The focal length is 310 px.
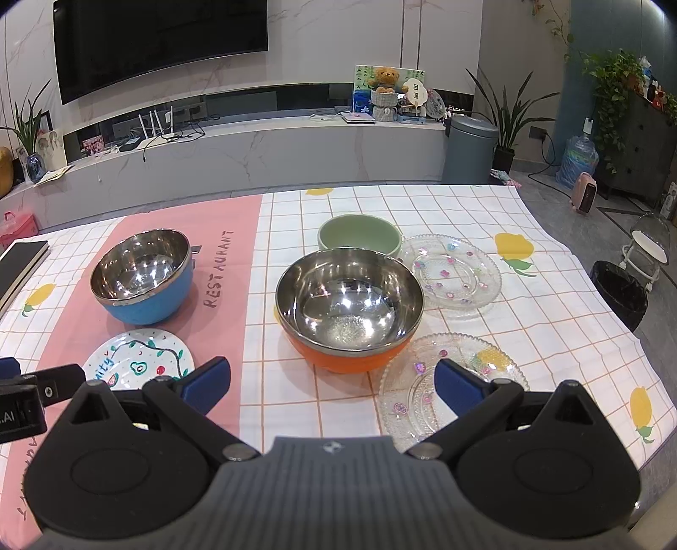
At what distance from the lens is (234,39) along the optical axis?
1.129m

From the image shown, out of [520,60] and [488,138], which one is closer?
[488,138]

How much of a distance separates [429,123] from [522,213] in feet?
3.932

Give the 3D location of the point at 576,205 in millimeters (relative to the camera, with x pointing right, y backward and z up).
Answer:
(1544, -1536, 505)

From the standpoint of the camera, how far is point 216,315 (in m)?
0.347

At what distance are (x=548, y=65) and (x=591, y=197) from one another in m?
0.957

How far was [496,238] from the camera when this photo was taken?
0.475 meters

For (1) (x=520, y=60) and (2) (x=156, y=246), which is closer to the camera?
(2) (x=156, y=246)

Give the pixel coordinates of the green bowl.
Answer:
[360, 239]

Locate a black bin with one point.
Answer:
(620,294)

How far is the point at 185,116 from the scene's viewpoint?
1402 mm

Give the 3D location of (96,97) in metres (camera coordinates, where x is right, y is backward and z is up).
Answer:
(-1.367, -1.185, 1.079)

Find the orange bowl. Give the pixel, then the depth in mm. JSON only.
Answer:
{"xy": [349, 305], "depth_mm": 303}

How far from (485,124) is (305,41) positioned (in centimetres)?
100.3

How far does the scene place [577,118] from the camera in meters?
1.618

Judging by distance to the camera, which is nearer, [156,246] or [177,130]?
[156,246]

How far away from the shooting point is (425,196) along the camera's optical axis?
1.876 feet

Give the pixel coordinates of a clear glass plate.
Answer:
[422, 380]

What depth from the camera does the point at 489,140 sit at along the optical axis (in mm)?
1265

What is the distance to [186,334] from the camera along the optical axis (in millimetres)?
323

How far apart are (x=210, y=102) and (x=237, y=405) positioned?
5.732ft
